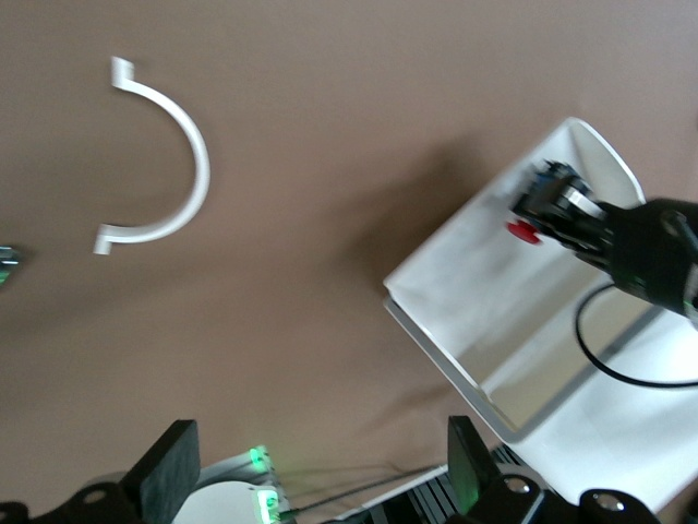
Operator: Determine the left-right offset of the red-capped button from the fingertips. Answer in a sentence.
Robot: I'd say 18.7 cm right.
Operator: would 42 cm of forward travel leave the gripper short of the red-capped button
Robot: No.
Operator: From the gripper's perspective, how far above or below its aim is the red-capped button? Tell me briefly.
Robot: 7.6 cm up relative to the gripper axis.
